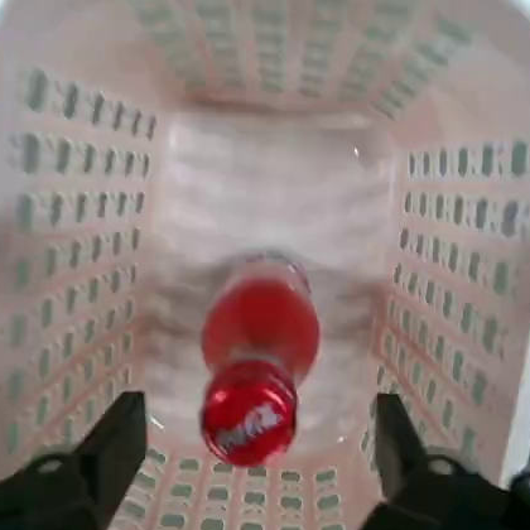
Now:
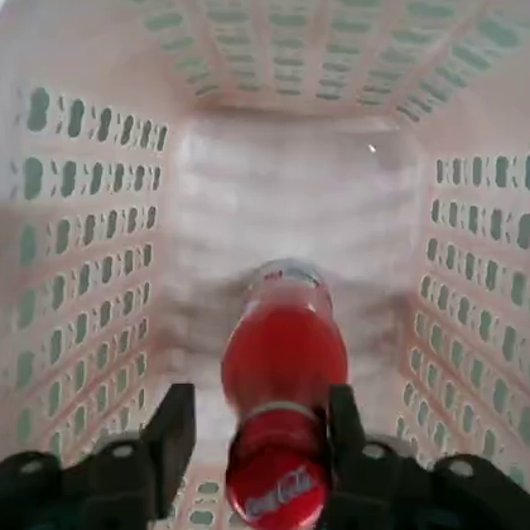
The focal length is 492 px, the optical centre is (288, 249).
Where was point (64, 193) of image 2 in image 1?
[60, 171]
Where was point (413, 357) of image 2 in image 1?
[385, 341]
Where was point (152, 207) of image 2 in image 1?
[140, 193]
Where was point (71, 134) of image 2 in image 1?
[66, 116]
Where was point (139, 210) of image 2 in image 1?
[128, 194]
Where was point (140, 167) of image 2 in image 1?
[130, 153]
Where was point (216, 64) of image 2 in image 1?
[203, 59]
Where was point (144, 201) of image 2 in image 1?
[133, 186]
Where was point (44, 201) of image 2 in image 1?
[41, 176]
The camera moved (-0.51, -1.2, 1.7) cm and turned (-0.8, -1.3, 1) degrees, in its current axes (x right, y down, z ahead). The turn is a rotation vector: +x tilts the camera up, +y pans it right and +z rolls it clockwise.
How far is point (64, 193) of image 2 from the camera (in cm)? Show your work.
Match in image 1: (60, 171)
Lens distortion: small
With the camera's turn undone = (60, 171) rotated by (0.8, 1.3, -1) degrees = (72, 169)
Shift in y = 169 - 193 = -24 px
Pixels from centre = 169 - 249 = -80 px
Depth = (focal length · move down - pixels from centre · move ahead) / shift = (492 · (-1.2) - (-80) · 1.7) / (-24) = (-590.4 - (-136)) / (-24) = -454.4 / (-24) = 18.9 cm
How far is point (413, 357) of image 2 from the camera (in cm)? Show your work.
Match in image 1: (385, 341)
Lens distortion: small
With the camera's turn undone = (385, 341) rotated by (0.8, 1.3, -1) degrees = (398, 333)
Shift in y = 333 - 357 = -24 px
Pixels from centre = 333 - 249 = 84 px
Depth = (focal length · move down - pixels from centre · move ahead) / shift = (492 · (-1.2) - 84 · 1.7) / (-24) = (-590.4 - 142.8) / (-24) = -733.2 / (-24) = 30.6 cm
